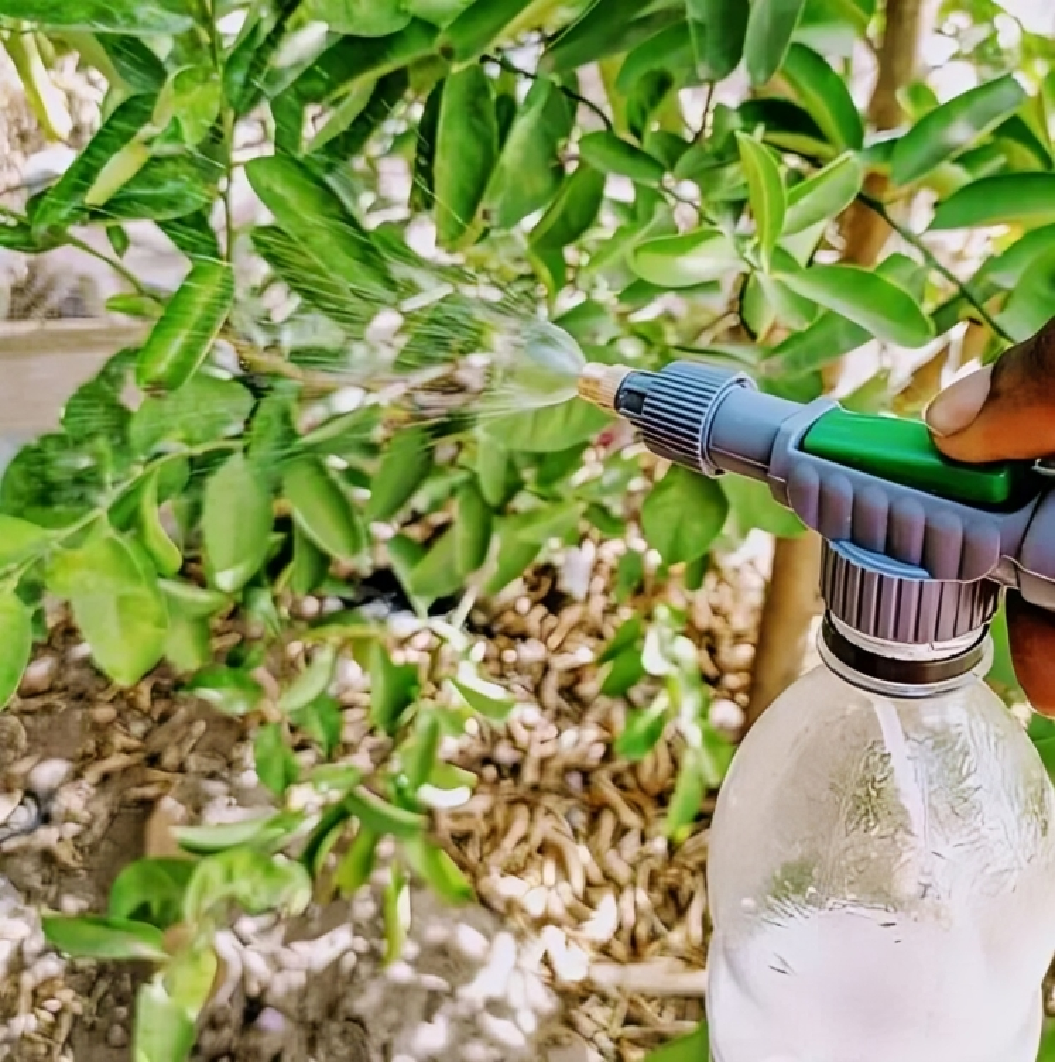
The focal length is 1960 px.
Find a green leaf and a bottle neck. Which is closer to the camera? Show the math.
Green leaf: at (463, 153), depth ≈ 47.6 cm
Bottle neck: at (903, 661), depth ≈ 37.2 cm
Compare the depths: 37.2 < 47.6
Closer to the camera: bottle neck
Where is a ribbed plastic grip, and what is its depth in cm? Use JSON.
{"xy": [678, 408], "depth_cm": 37.4}
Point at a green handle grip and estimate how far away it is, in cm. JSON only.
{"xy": [914, 458], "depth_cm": 35.0}
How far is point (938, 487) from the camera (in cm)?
34.8
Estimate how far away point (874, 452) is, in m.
0.353
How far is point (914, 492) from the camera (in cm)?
34.9
